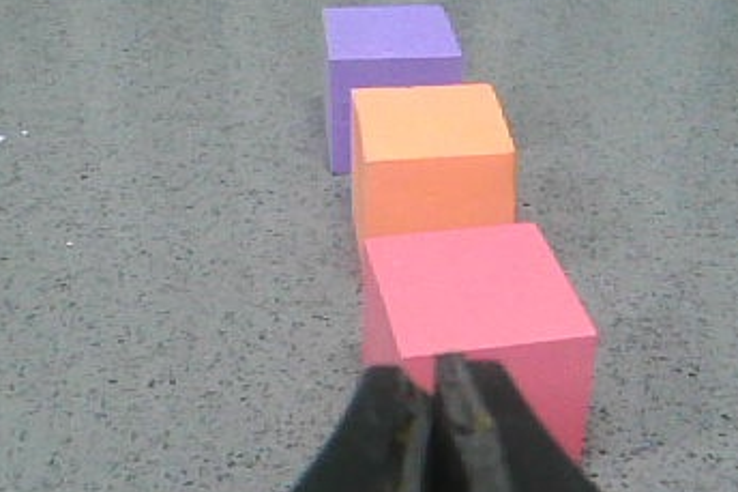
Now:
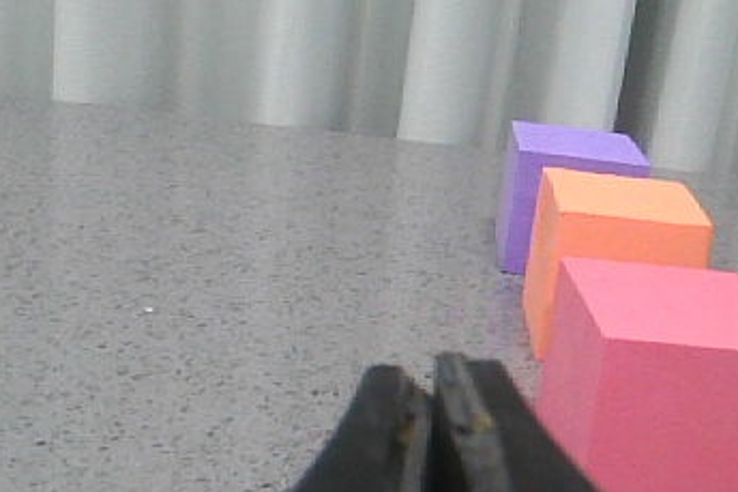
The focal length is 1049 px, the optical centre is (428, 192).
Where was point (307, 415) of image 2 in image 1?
[146, 417]
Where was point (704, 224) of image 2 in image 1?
[509, 150]
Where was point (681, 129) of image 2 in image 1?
out of view
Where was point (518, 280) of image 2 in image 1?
[348, 182]
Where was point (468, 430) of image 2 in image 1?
on the gripper
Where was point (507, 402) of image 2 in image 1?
on the gripper
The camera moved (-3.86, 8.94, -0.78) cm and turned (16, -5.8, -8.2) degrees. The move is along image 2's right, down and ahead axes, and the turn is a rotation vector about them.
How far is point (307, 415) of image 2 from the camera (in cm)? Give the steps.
Match in image 1: (146, 417)
Lens distortion: small
Without the rotation = (146, 417) rotated by (-16, 5.8, 8.2) degrees = (182, 701)
Parallax in y = 701 - 415 = 286 px
Pixels from centre = 701 - 192 = 509 px
Depth = (focal length * move down - pixels from centre * move ahead) / parallax = (1049 * 8.94 - 509 * (-0.78)) / 286 = (9378.06 - (-397.02)) / 286 = 9775.08 / 286 = 34.2 cm
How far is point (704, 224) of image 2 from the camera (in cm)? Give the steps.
Match in image 1: (509, 150)
Lens distortion: small
Without the rotation = (509, 150) rotated by (-16, 5.8, 8.2) degrees = (605, 469)
Parallax in y = 469 - 224 = 245 px
Pixels from centre = 469 - 192 = 277 px
Depth = (focal length * move down - pixels from centre * move ahead) / parallax = (1049 * 8.94 - 277 * (-0.78)) / 245 = (9378.06 - (-216.06)) / 245 = 9594.12 / 245 = 39.2 cm
